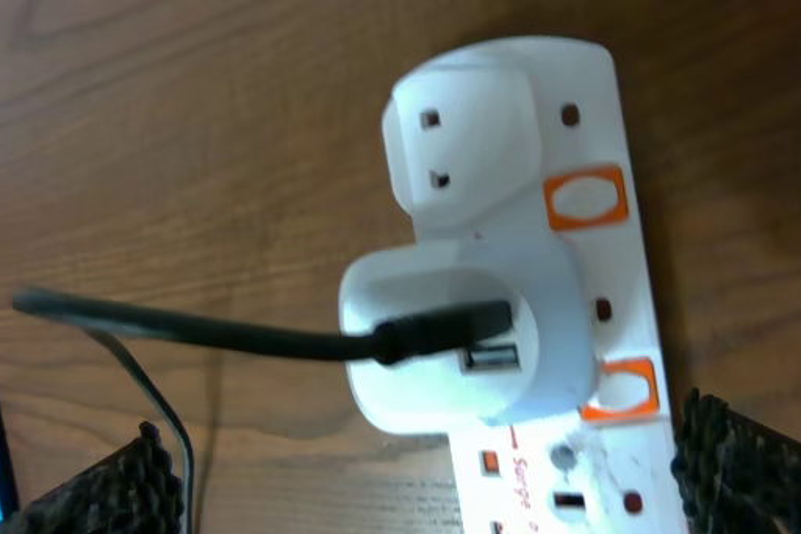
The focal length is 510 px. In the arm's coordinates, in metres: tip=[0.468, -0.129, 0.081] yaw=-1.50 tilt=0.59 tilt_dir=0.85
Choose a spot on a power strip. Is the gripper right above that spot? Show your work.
Power strip: pixel (567, 487)
Spot straight below the gripper: (468, 416)
Error right in the picture ≈ 0.020 m
Error up in the picture ≈ -0.027 m
Picture right, in the arm's axes = (cos(yaw), sin(yaw)) = (cos(-1.50), sin(-1.50)) = (0.071, -0.997)
Picture up, in the arm's axes = (-sin(yaw), cos(yaw)) = (0.997, 0.071)
Move = error right × picture right + error up × picture up = 0.020 × (0.071, -0.997) + (-0.027) × (0.997, 0.071) = (-0.025, -0.022) m
Goal = tip + move = (0.468, -0.129) + (-0.025, -0.022) = (0.443, -0.151) m
Length of the move = √((-0.025)² + (-0.022)²) = 0.033 m
Lined up (within 0.02 m)? 0.033 ≥ 0.02, so no
